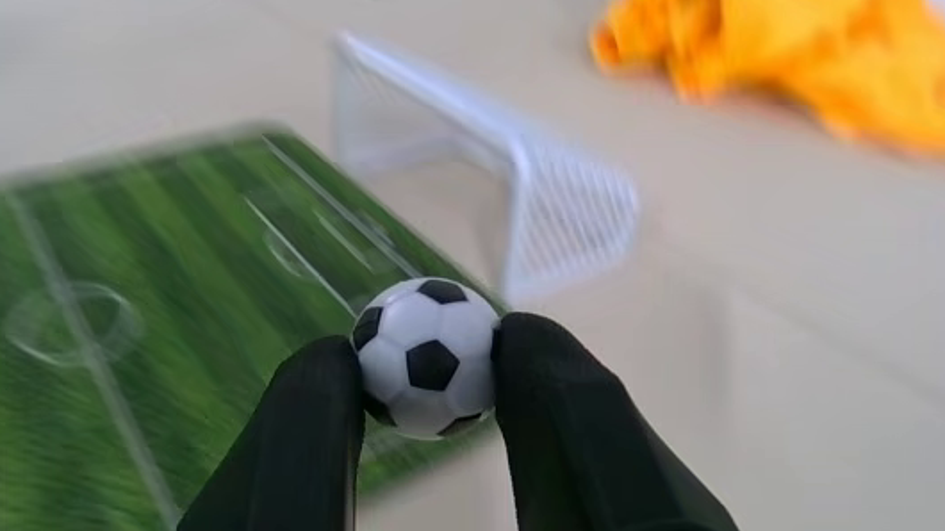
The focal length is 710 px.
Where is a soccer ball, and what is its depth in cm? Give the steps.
Pixel: (423, 335)
Edges: (418, 437), (428, 278)
Apparent span = √((428 − 418)² + (437 − 278)²) = 159 px
Actual span ≈ 2.2 cm
Depth = focal length × actual span / apparent span = 710 × 2.2 / 159 = 9.8 cm
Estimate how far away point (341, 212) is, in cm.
28.8
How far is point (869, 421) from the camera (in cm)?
21.2
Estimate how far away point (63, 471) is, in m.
0.180
